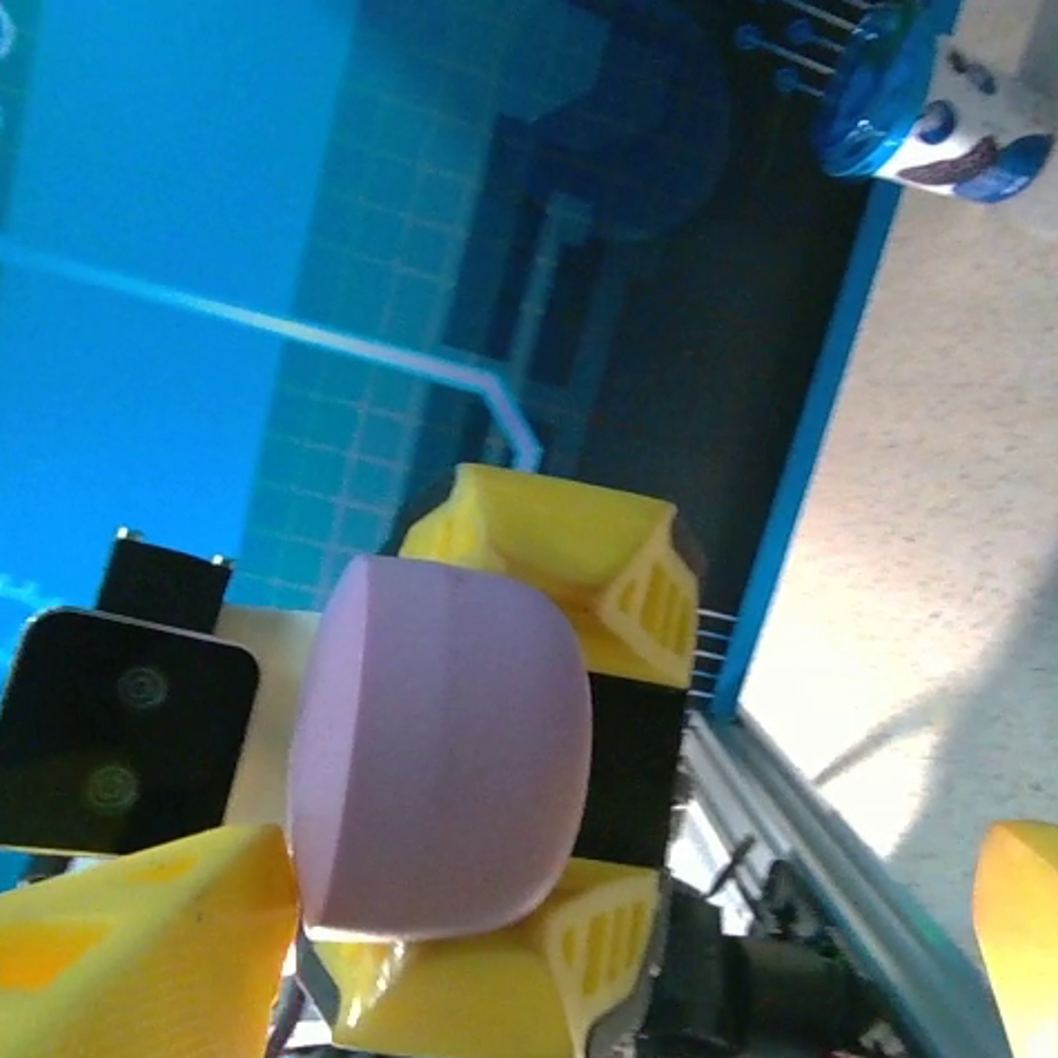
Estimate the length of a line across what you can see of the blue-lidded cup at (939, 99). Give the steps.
True span: about 12.5 cm
Opposite edges: (830, 80), (1049, 118)
Apparent span = sqrt((1049 - 830)^2 + (118 - 80)^2) = 222 px
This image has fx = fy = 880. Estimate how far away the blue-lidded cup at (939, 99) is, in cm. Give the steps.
Distance = focal length * true span / apparent span = 880 * 12.5 / 222 = 49.5 cm
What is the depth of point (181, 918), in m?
0.071
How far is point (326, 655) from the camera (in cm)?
8.8
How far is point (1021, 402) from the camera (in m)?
0.457
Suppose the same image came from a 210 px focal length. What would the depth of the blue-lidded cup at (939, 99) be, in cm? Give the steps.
Distance = focal length * true span / apparent span = 210 * 12.5 / 222 = 11.8 cm
